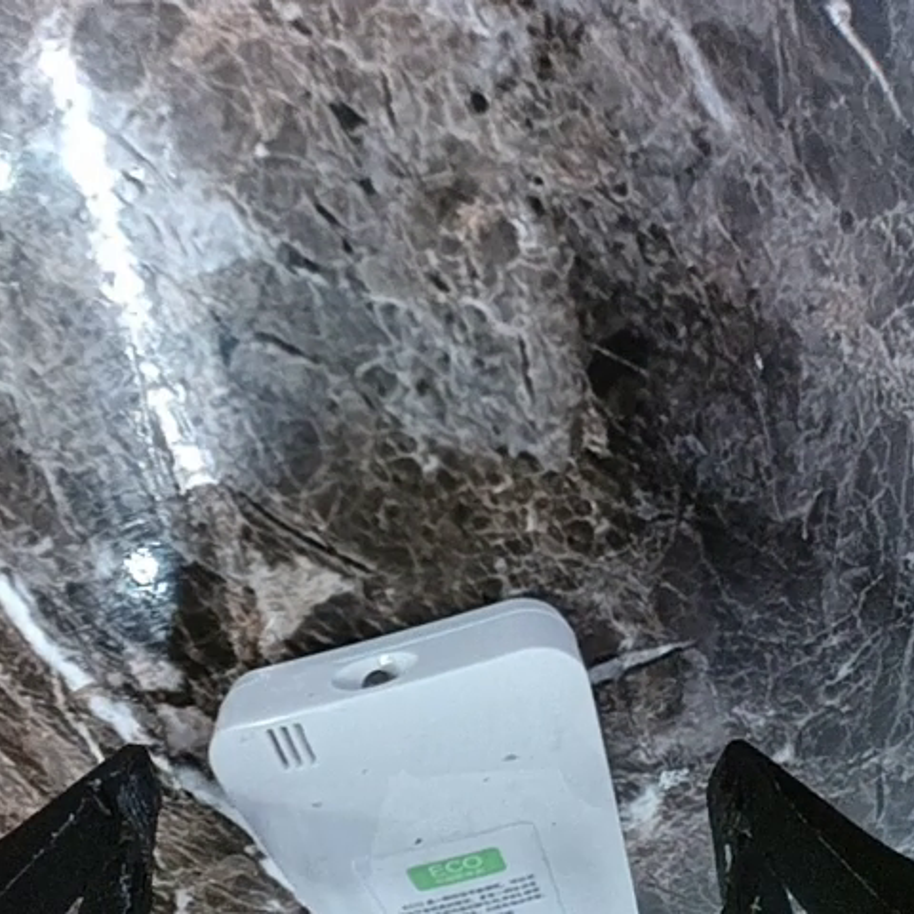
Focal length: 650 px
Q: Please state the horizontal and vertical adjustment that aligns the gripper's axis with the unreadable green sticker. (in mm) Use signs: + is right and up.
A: (7, -7)
